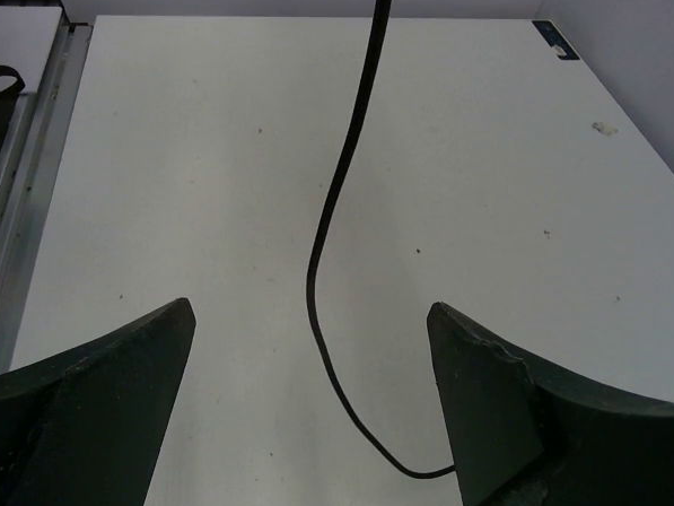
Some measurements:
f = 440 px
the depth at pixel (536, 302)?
16.2 in.

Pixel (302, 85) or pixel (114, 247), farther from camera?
Pixel (302, 85).

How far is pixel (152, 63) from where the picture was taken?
22.1 in.

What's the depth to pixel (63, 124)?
19.6 in.

